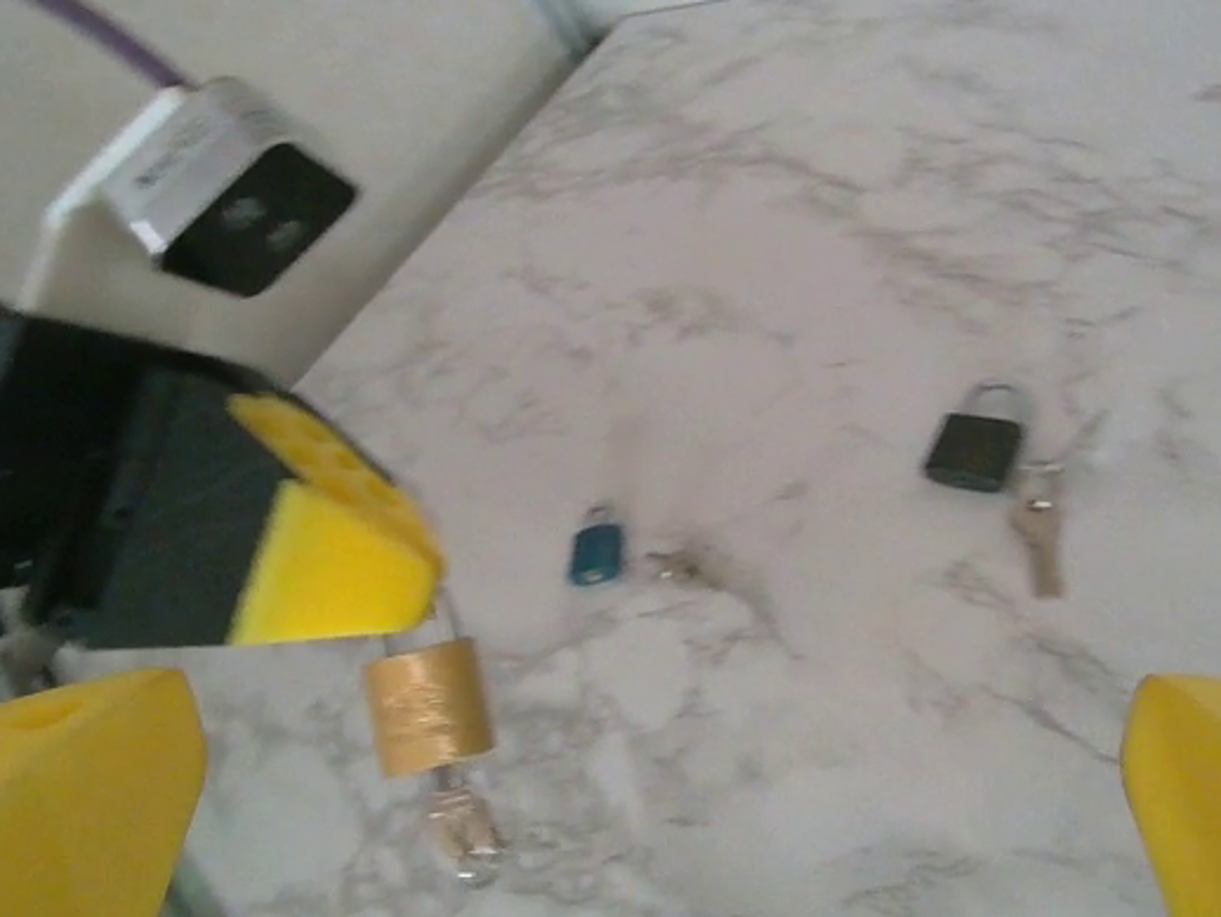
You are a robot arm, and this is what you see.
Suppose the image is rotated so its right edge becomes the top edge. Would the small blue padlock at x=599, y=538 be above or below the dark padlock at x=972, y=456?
below
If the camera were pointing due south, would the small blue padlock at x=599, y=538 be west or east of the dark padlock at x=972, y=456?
east
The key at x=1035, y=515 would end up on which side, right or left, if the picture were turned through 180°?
left
